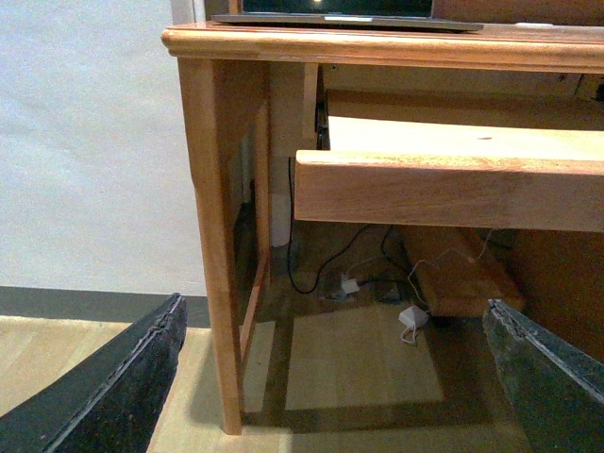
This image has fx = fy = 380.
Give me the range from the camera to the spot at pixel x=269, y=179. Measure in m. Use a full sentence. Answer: The z-distance from the camera to the spot at pixel x=269, y=179 is 1.010m.
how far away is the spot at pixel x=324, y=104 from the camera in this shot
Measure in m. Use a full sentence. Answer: Measured from the camera, the spot at pixel x=324, y=104 is 0.425m away.
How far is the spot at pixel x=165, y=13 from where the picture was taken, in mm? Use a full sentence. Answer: Looking through the camera, the spot at pixel x=165, y=13 is about 623mm away.
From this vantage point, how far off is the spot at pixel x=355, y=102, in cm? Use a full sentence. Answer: Looking through the camera, the spot at pixel x=355, y=102 is about 45.9cm away.
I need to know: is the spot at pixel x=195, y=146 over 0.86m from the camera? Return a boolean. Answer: false
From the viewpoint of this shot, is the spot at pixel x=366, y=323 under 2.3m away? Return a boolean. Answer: true
